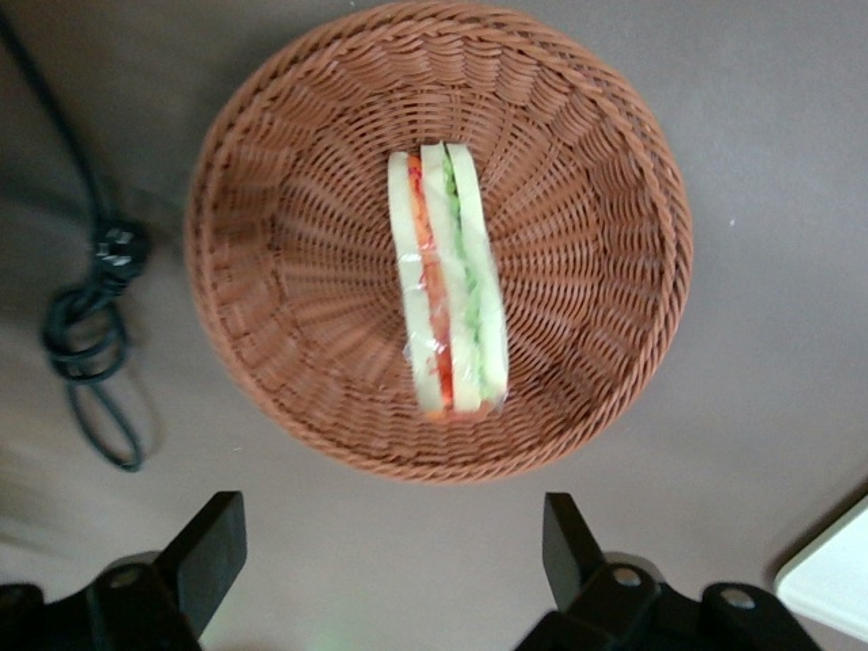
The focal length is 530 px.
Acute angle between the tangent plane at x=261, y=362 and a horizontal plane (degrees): 61
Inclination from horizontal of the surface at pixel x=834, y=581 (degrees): 1
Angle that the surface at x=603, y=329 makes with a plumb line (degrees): 30
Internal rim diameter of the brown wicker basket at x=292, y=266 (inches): 11
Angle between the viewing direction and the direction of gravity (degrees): 26
